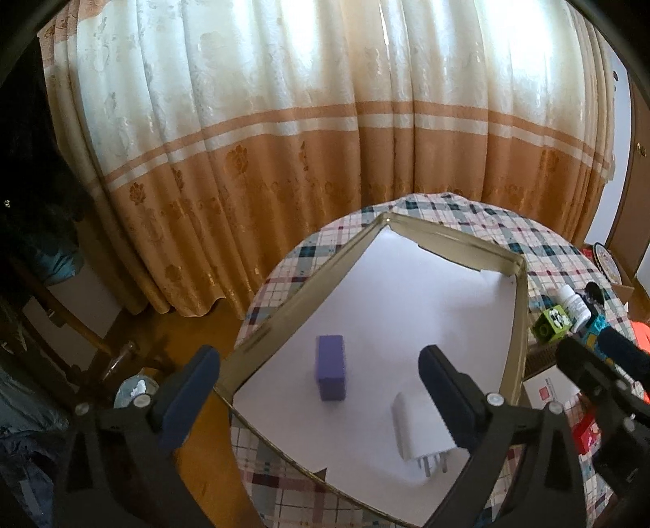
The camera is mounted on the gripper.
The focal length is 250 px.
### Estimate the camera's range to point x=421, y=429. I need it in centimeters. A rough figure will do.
approx. 13 cm

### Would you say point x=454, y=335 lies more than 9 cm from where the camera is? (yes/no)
yes

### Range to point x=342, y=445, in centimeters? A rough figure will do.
approx. 15 cm

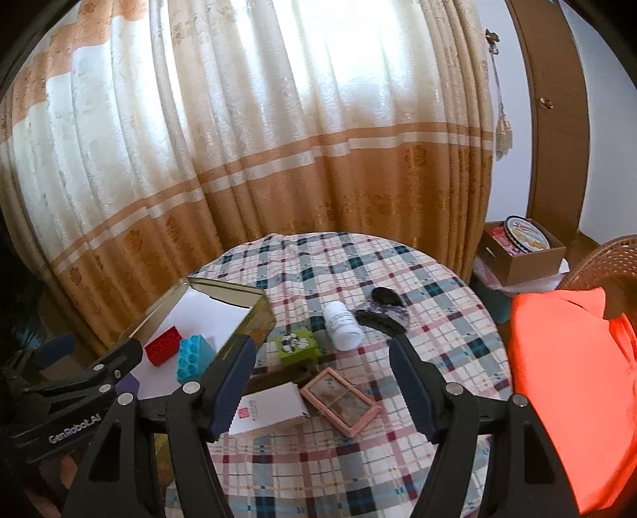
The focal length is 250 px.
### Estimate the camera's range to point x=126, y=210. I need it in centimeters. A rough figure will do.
approx. 59 cm

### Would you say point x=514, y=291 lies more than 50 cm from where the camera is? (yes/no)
yes

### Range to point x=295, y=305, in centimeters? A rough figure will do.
approx. 34 cm

